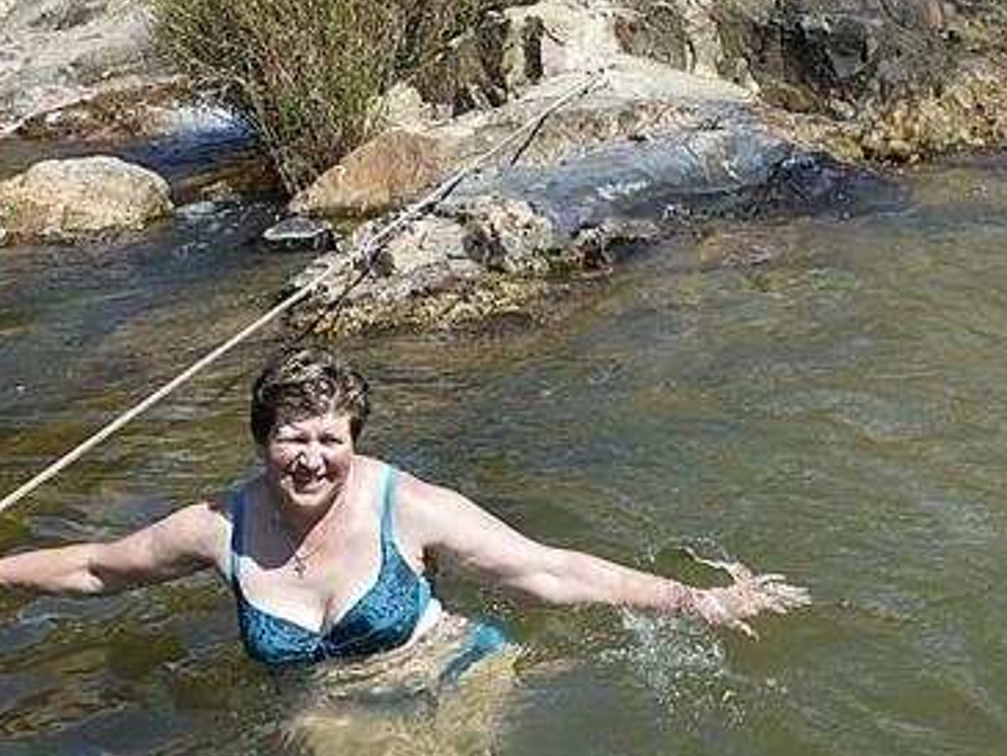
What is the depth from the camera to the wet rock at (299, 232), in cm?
662.9
